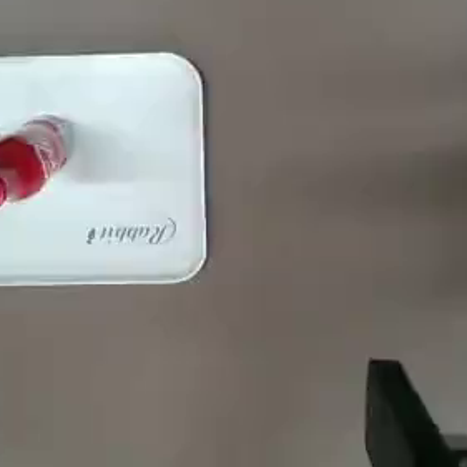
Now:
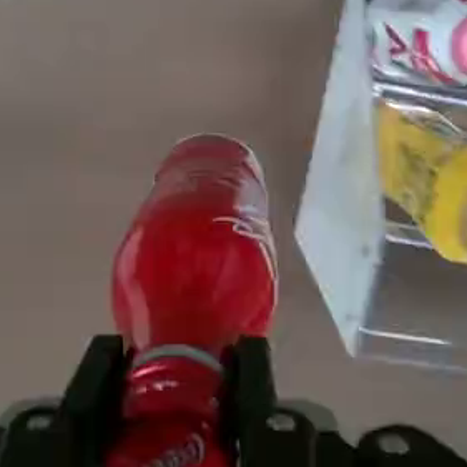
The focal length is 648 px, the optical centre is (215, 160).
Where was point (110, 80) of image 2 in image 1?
[375, 139]
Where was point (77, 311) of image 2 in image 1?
[368, 352]
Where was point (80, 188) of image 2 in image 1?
[359, 241]
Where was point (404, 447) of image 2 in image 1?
on the gripper
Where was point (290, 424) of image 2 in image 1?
on the gripper
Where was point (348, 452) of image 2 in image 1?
on the gripper
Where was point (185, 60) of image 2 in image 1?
[440, 107]
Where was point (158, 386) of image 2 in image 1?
moved
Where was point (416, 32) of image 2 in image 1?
out of view
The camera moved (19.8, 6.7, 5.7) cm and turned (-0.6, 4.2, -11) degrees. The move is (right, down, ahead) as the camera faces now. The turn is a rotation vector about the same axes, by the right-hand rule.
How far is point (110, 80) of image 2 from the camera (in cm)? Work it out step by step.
Match in image 1: (375, 139)
Lens distortion: small
Without the rotation = (375, 139) rotated by (0.6, -4.2, 11) degrees = (327, 159)
Shift in x = 327 − 110 = 217 px
Pixels from centre = 327 − 215 = 112 px
Depth = (focal length × move right − pixels from centre × move ahead) / shift = (648 × 19.8 − 112 × 5.7) / 217 = (12830.4 − 638.4) / 217 = 12192 / 217 = 56.2 cm
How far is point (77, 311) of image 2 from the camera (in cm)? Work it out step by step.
Match in image 1: (368, 352)
Lens distortion: small
Without the rotation = (368, 352) rotated by (0.6, -4.2, 11) degrees = (281, 363)
Shift in x = 281 − 77 = 204 px
Pixels from centre = 281 − 215 = 66 px
Depth = (focal length × move right − pixels from centre × move ahead) / shift = (648 × 19.8 − 66 × 5.7) / 204 = (12830.4 − 376.2) / 204 = 12454.2 / 204 = 61.1 cm
